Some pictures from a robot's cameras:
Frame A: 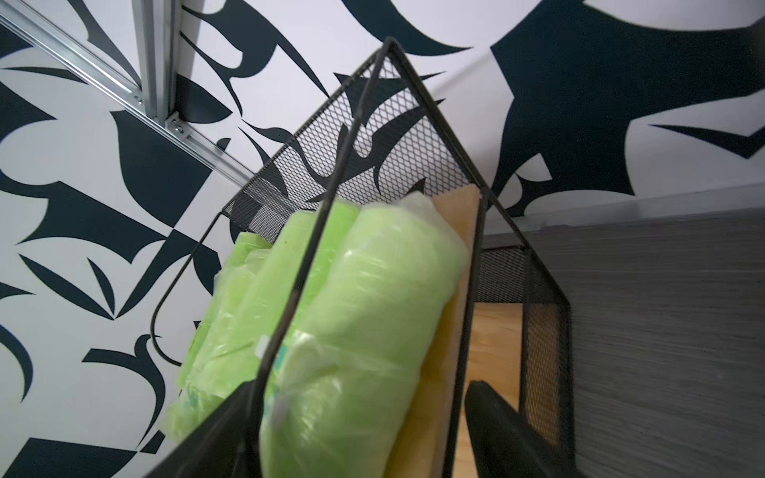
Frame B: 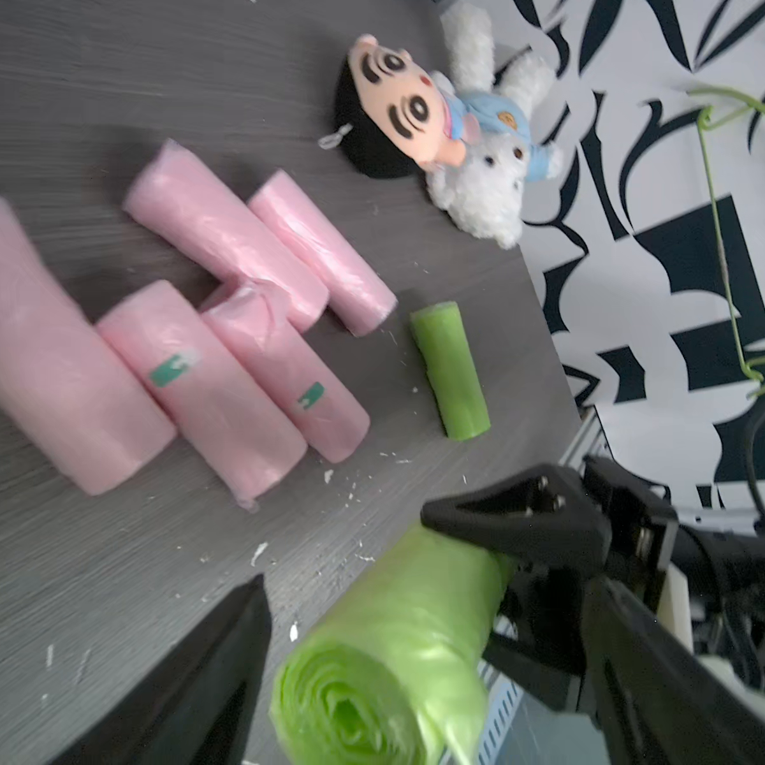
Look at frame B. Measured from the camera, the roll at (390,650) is 12 cm away.
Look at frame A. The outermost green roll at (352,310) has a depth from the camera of 9 cm.
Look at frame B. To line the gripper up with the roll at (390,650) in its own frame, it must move 3 cm down.
